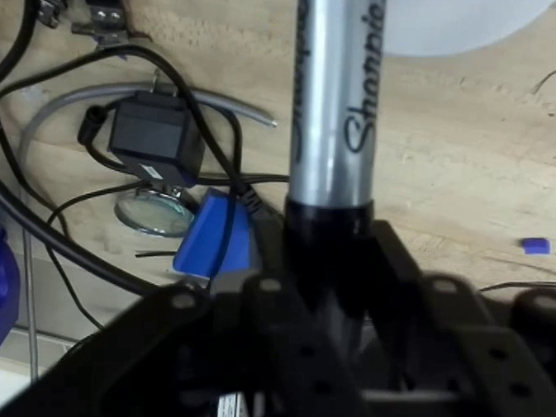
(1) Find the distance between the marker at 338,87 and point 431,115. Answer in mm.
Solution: approx. 194 mm
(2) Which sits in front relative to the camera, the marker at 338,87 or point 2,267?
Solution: the marker at 338,87
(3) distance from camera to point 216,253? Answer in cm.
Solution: approx. 40.6 cm
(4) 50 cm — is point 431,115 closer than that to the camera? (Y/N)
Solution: Y
